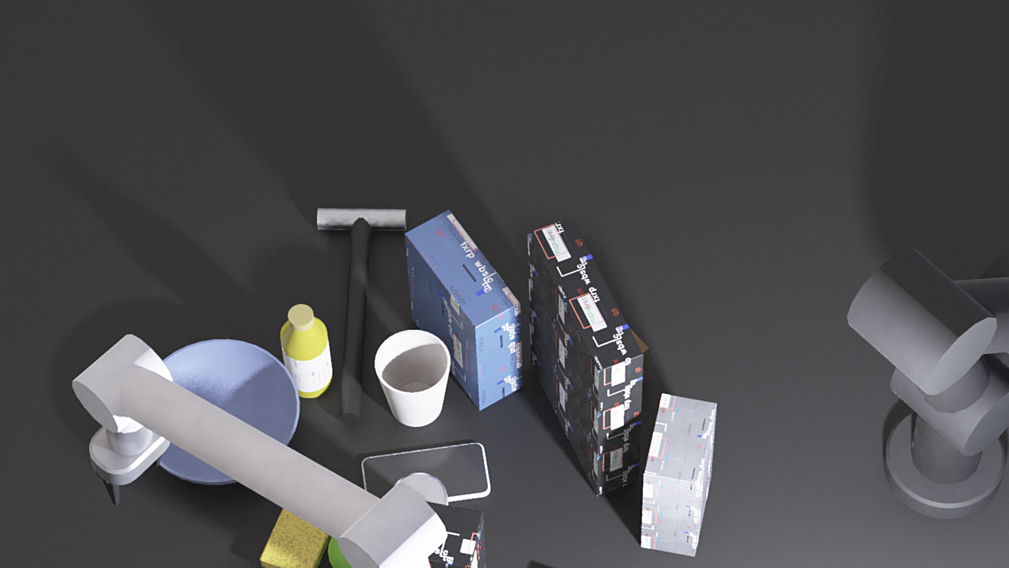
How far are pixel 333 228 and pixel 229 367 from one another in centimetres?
23.8

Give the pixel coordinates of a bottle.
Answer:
(306, 352)

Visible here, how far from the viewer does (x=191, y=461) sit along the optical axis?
3.705m

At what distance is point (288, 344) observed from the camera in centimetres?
366.8

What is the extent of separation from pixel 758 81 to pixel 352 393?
2.287ft

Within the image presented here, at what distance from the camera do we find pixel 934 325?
3218mm

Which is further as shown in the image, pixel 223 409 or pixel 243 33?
pixel 243 33

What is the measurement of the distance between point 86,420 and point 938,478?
40.36 inches

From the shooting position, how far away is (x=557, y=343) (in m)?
3.583

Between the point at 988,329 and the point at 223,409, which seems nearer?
the point at 988,329

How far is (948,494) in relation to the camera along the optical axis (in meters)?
3.629

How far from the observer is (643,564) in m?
3.628

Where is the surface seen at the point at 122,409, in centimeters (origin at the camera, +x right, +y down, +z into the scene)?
(-38.8, 12.8, 313.4)

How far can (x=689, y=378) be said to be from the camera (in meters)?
3.760

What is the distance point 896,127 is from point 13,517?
1.217 meters

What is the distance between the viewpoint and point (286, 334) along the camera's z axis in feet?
12.032

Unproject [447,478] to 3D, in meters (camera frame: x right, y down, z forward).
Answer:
(-0.068, 0.232, 3.684)

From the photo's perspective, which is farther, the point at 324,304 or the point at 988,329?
the point at 324,304
